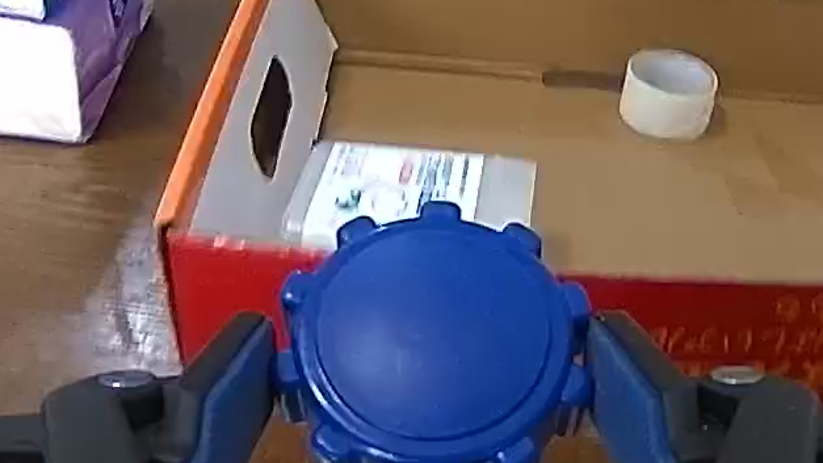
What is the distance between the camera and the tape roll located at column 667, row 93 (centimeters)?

It's about 47.6 cm away.

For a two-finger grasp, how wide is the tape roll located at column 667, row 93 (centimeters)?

Something like 4.5 cm.

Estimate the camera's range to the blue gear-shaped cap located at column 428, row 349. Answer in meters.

That's 0.135 m.

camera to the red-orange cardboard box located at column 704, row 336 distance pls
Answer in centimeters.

I'd estimate 28.3 cm.

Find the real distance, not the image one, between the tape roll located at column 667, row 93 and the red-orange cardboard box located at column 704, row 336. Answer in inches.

Just about 8.2 in.

